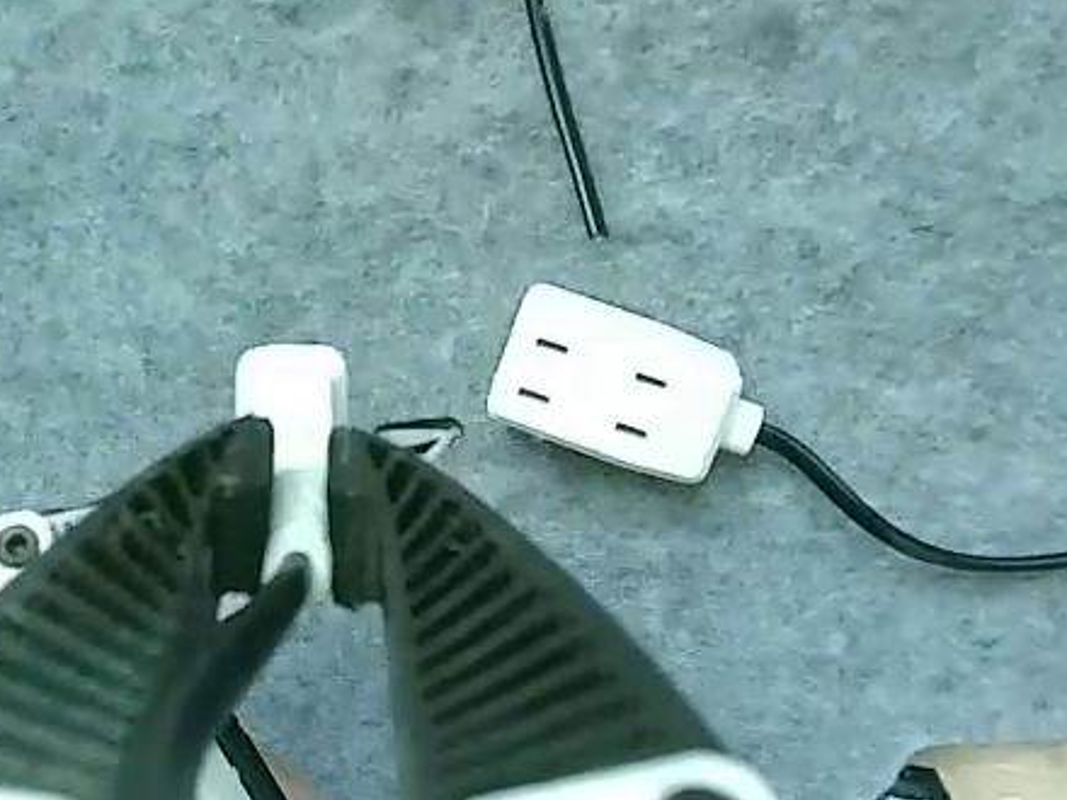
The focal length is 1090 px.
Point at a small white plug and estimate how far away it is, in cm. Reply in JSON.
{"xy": [292, 386], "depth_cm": 15.3}
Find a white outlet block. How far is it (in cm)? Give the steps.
Position in the image: (619, 386)
Edge pixels: (506, 347), (755, 435)
Apparent size = sqrt((755 - 506)^2 + (435 - 347)^2) = 264 px
Physical size ≈ 5.6 cm
Depth = focal length * physical size / apparent size = 1090 * 5.6 / 264 = 23.1 cm
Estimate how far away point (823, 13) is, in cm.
22.6
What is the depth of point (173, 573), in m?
0.10
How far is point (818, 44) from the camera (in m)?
0.23
